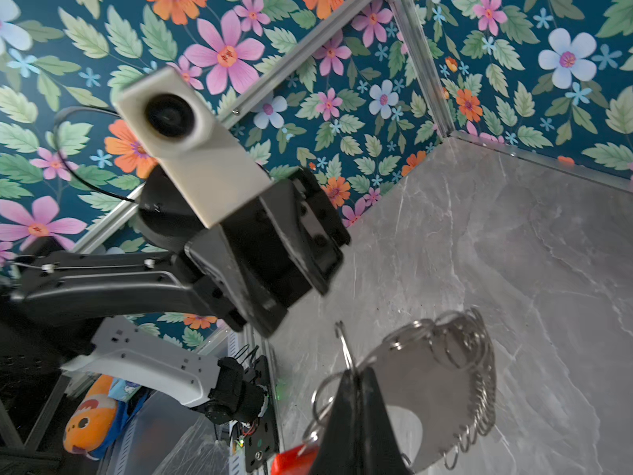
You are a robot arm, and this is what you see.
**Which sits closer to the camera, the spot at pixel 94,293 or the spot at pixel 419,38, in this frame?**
The spot at pixel 94,293.

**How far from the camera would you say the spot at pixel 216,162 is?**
Approx. 17 cm.

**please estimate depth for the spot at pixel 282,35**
Approx. 58 cm.

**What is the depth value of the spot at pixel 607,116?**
Approx. 35 cm.

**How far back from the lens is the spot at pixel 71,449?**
Approx. 80 cm.

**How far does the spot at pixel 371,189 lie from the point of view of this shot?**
Approx. 80 cm.

